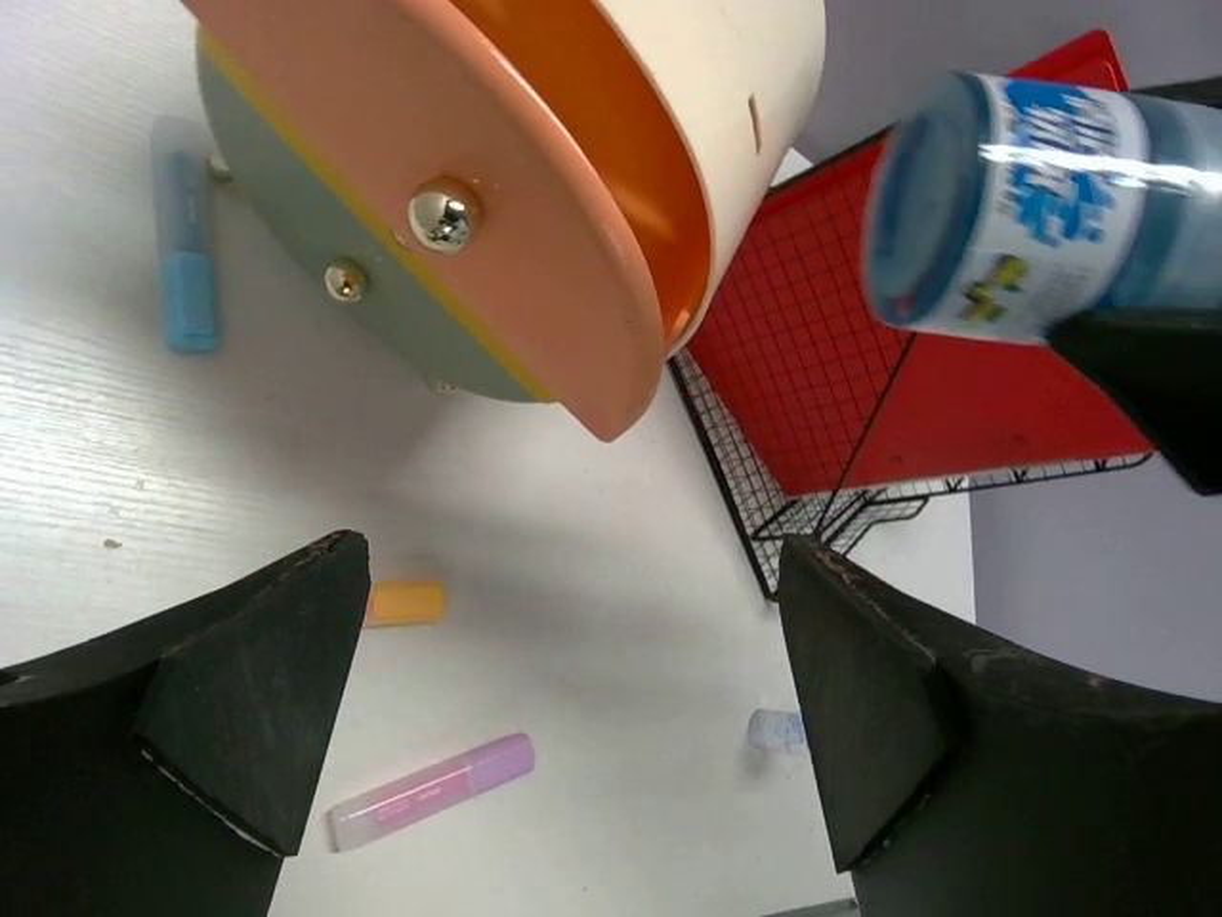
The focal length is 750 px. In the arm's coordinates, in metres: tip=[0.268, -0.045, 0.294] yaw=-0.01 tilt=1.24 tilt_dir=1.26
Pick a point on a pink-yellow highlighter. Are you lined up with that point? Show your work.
Pink-yellow highlighter: at (392, 807)
Spot straight below the gripper: (203, 608)
Error right in the picture: about 0.100 m
Error up in the picture: about -0.099 m
Picture right, in the arm's axes = (cos(yaw), sin(yaw)) = (cos(-0.01), sin(-0.01)) = (1.000, -0.010)
Picture up, in the arm's axes = (-sin(yaw), cos(yaw)) = (0.010, 1.000)
Move = error right * picture right + error up * picture up = 0.100 * (1.000, -0.010) + (-0.099) * (0.010, 1.000) = (0.099, -0.100) m
Target = tip + move = (0.268, -0.045) + (0.099, -0.100) = (0.367, -0.145) m
Distance to move = sqrt(0.099^2 + (-0.100)^2) = 0.141 m
Lined up (within 0.02 m)? 0.141 >= 0.02, so no
